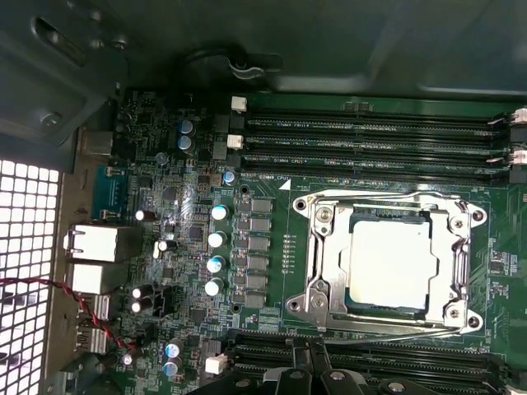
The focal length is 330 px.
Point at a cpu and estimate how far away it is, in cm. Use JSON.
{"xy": [389, 262], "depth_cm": 16.8}
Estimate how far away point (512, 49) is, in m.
0.131
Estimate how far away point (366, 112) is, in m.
0.180
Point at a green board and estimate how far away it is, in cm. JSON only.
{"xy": [272, 248], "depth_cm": 18.2}
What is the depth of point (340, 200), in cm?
17.8
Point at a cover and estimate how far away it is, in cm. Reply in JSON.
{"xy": [320, 254], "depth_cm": 17.4}
